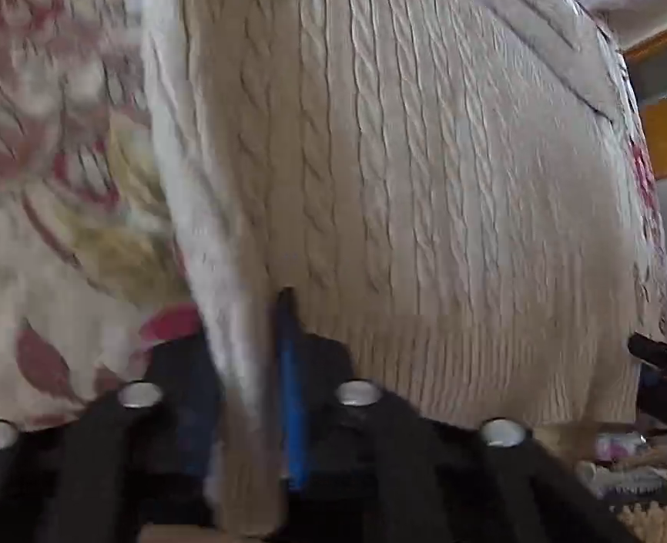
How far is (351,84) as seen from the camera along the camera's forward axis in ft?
0.58

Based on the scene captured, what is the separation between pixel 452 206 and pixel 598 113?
35.8 cm

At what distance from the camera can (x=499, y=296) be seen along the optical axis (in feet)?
0.75

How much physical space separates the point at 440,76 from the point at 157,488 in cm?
21.8

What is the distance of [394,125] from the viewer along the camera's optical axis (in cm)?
18.9

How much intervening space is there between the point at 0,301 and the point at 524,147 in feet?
0.94

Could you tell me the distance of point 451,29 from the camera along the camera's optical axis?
239 millimetres

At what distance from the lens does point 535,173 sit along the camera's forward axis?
28.2 cm

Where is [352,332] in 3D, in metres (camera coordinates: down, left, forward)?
(0.021, -0.007, 0.162)

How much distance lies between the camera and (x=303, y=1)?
0.16 m

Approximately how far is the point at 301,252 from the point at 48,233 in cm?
7.7

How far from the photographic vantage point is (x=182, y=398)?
82 millimetres

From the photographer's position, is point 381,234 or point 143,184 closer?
point 143,184

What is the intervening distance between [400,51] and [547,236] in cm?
15.4

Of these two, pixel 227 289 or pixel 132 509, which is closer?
pixel 132 509

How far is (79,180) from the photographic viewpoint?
0.351ft

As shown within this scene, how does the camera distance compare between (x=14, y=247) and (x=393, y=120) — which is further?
(x=393, y=120)

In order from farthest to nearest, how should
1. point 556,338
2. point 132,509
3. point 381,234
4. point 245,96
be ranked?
point 556,338, point 381,234, point 245,96, point 132,509

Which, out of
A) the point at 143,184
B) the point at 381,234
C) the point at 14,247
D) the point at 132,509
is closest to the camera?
the point at 132,509

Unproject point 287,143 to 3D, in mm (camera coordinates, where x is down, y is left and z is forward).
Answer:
(-42, 15, 152)

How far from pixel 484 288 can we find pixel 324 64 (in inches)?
4.97

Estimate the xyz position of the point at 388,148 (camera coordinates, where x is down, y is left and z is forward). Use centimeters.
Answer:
(-4.8, -2.3, 18.4)

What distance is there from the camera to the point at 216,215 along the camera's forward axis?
107mm
